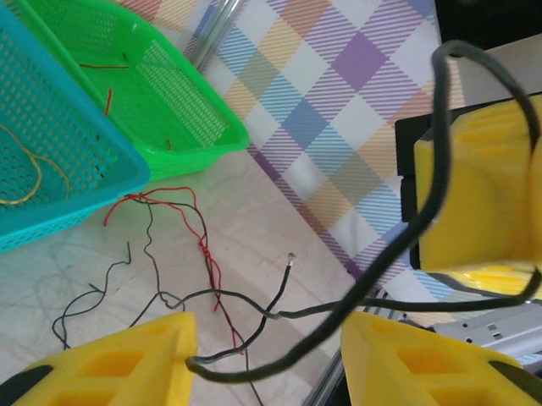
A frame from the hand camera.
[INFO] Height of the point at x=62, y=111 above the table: 7.7 cm
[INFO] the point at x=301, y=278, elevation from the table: 0.0 cm
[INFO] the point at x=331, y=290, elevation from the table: 0.0 cm
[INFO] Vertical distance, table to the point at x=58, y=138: 4.8 cm
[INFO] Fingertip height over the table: 27.0 cm
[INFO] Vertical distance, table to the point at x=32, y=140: 2.0 cm
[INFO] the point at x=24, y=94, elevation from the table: 5.4 cm
